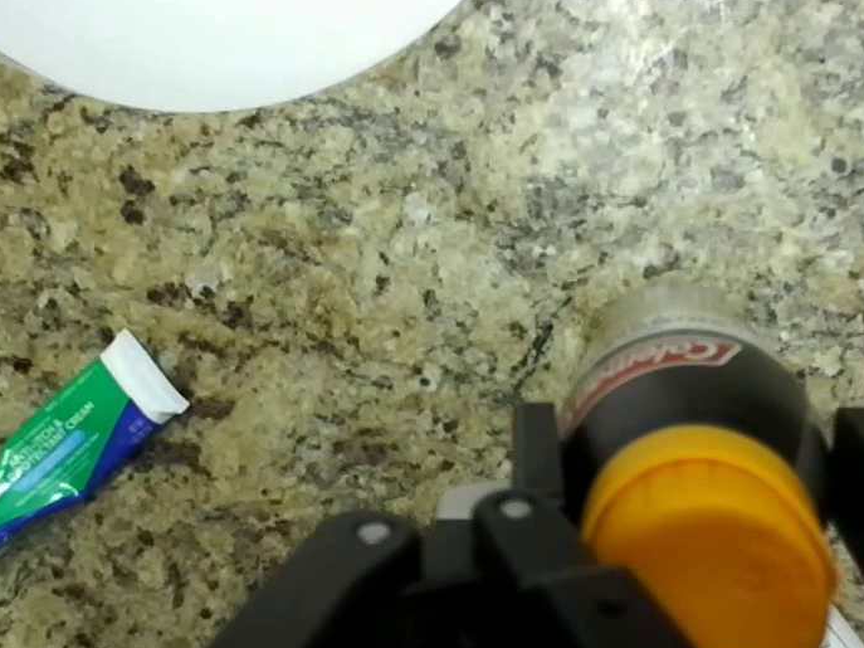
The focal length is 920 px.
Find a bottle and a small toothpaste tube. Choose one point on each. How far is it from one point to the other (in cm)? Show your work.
Bottle: at (691, 437), depth: about 13.9 cm
Small toothpaste tube: at (120, 399), depth: about 33.8 cm
Difference in the image plane: about 17.6 cm
Depth difference = 33.8 - 13.9 = 19.9 cm
Total distance = sqrt(difference in the image plane^2 + depth difference^2) = sqrt(17.6^2 + 19.9^2) = 26.6 cm
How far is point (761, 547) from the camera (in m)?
0.125
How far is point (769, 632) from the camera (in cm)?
12.7
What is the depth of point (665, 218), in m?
0.320
